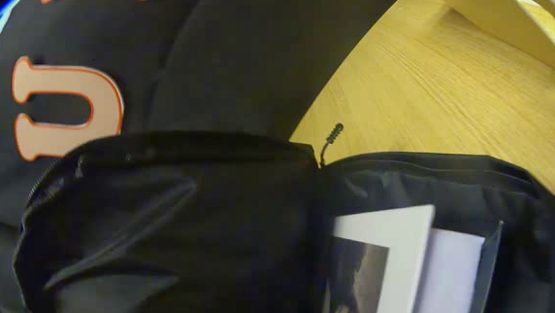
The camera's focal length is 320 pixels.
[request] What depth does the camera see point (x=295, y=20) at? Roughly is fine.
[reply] 51 centimeters
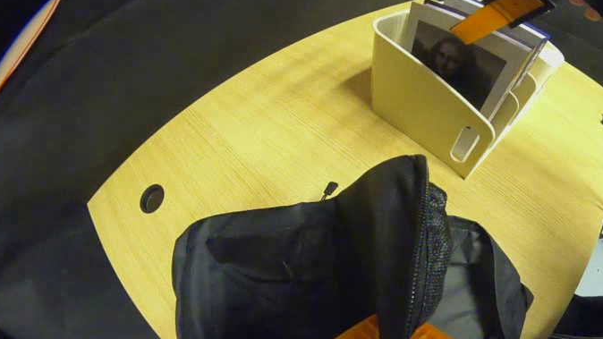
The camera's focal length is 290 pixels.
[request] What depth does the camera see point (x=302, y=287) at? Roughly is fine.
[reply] 31 centimeters
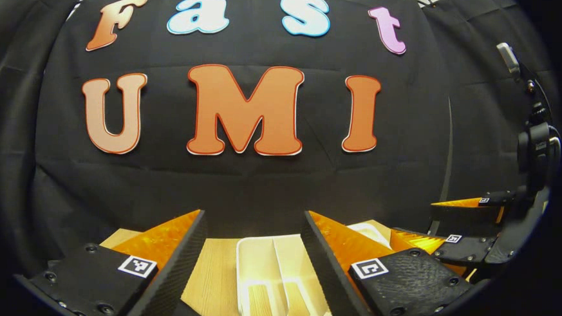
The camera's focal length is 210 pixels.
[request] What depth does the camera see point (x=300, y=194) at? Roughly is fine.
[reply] 75 centimeters
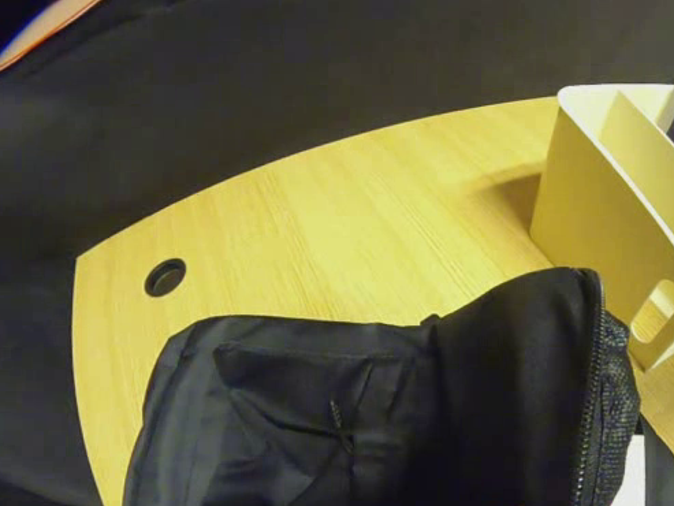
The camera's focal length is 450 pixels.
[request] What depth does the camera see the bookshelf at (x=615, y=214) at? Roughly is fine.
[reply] 30 centimeters
